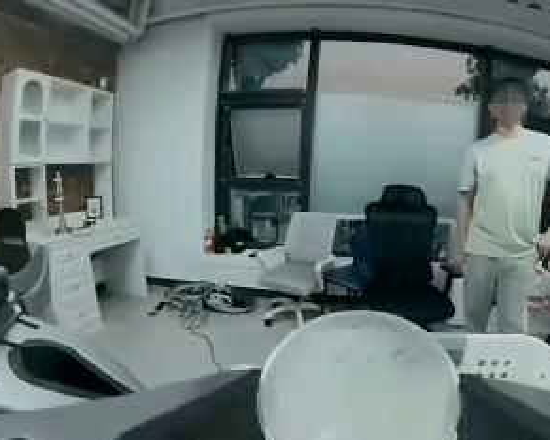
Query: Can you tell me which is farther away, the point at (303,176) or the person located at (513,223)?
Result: the point at (303,176)
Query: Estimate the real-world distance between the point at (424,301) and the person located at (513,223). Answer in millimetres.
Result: 717 mm
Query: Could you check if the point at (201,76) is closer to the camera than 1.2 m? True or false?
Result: false
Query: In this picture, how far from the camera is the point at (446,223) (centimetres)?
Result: 228.5 cm
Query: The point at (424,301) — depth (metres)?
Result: 1.502 m
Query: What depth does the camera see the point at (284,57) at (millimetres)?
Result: 2749 mm
